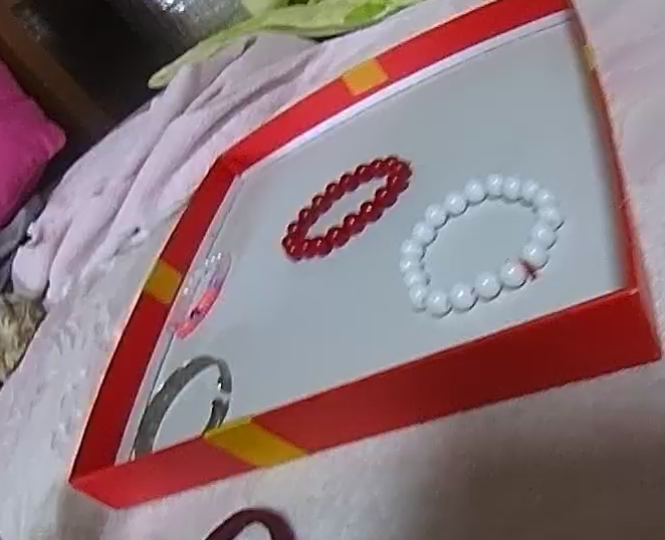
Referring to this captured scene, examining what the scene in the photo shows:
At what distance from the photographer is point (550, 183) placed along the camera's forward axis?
229mm

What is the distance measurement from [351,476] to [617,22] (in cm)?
29.0

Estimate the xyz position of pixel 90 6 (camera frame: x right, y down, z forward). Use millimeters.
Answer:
(-492, -524, 1056)

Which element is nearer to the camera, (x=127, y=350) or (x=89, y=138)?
(x=127, y=350)

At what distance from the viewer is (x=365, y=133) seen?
370 millimetres

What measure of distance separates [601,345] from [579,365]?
0.01 metres

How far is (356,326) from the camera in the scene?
24.1cm

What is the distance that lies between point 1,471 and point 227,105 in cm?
39.4

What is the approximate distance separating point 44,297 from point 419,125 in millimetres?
630

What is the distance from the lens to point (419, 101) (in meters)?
0.36

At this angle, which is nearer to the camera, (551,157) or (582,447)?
(582,447)

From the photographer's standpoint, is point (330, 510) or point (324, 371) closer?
point (330, 510)

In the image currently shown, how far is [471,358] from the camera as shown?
0.533 feet

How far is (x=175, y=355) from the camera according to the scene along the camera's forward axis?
335 mm

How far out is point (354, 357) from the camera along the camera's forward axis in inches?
9.05

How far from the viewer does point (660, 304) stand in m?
0.17

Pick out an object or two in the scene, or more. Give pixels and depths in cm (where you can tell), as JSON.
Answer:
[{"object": "red bead bracelet", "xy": [345, 206]}, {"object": "white bead bracelet", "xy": [480, 244]}, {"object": "grey bangle", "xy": [184, 396]}, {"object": "red box lid", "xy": [415, 396], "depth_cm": 17.9}]

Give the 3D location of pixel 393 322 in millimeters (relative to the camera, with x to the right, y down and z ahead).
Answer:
(23, 20, 228)
